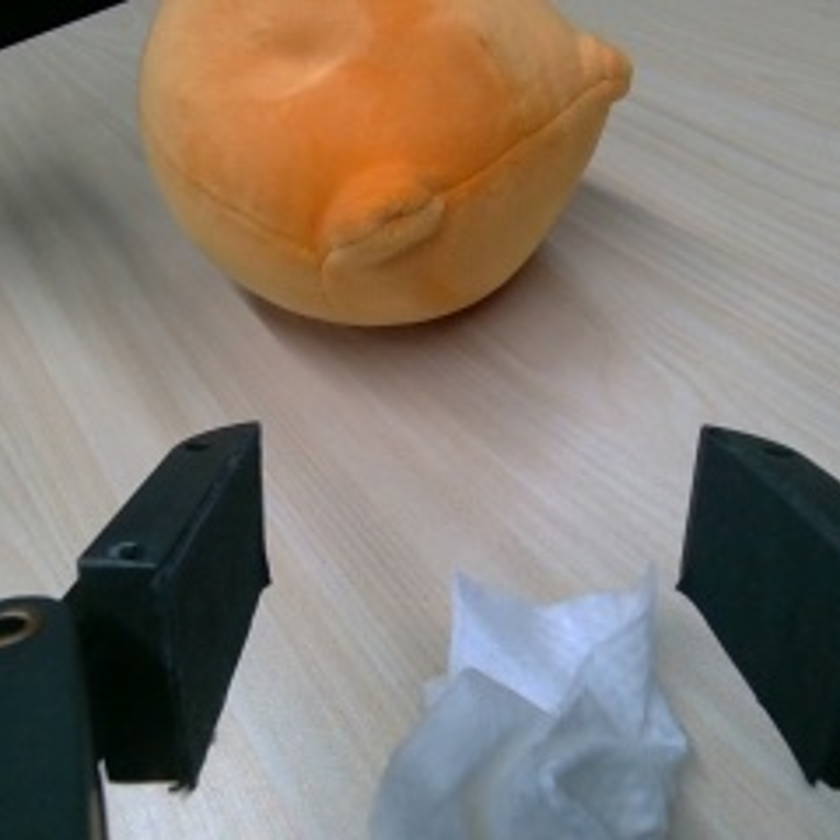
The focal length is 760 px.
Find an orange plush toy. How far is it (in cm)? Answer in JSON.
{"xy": [372, 131], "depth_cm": 18.4}
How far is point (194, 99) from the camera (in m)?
0.199
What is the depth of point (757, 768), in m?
0.149
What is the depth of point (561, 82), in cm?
19.7
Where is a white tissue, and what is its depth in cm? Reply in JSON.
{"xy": [544, 747], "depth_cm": 11.6}
